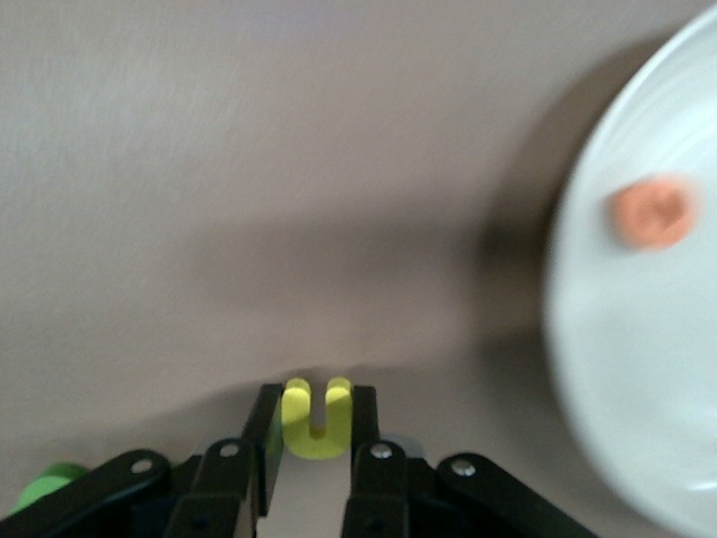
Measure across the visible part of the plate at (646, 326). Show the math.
True size ≈ 15.9 cm
Edges: (647, 64), (647, 513)
Size in the image = 513 − 64 = 449 px
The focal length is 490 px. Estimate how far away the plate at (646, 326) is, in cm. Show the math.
Distance from the camera = focal length × true size ÷ size in the image = 490 × 15.9 ÷ 449 = 17.4 cm
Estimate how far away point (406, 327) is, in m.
0.177
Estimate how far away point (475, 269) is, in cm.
17.6
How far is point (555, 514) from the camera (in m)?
0.095
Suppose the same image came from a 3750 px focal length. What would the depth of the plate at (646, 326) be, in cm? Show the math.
Distance from the camera = focal length × true size ÷ size in the image = 3750 × 15.9 ÷ 449 = 132.8 cm
